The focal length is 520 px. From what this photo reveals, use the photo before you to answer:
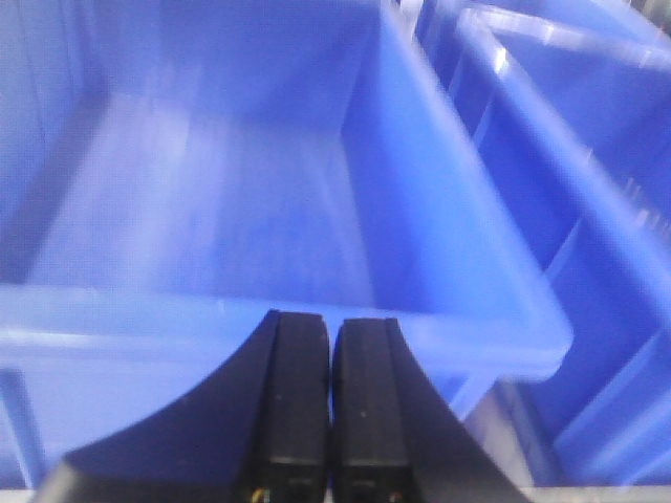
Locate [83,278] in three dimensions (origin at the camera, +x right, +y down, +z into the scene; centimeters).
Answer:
(-18.5, 3.9, 40.6)

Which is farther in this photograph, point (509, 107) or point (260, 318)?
point (509, 107)

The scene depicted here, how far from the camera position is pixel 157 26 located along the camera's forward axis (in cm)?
56.6

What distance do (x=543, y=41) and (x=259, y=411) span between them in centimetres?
64.1

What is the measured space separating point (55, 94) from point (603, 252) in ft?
1.636

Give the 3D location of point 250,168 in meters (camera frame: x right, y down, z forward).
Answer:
(-0.079, -0.065, 0.566)

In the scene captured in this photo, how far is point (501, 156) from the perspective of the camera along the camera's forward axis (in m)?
0.482

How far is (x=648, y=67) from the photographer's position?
2.088 feet

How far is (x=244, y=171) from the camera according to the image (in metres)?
0.560

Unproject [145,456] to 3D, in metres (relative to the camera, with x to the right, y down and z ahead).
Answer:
(-0.021, 0.027, 0.063)

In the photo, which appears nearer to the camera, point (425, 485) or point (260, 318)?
point (425, 485)

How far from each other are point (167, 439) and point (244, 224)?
0.429 metres

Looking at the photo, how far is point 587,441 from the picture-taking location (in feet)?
1.144

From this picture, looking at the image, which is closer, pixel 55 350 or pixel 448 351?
pixel 55 350

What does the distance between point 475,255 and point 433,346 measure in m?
0.098

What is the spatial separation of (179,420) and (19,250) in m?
0.402

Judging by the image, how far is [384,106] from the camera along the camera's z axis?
501 mm

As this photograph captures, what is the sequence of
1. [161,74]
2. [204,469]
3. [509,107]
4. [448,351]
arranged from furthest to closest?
1. [161,74]
2. [509,107]
3. [448,351]
4. [204,469]

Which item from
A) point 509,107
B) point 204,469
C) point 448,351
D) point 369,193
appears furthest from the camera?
point 369,193

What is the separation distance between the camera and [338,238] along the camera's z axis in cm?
50.6

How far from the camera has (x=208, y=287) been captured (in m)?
0.424

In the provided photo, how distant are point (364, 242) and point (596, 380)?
230mm

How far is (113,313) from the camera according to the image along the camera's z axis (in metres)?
0.190
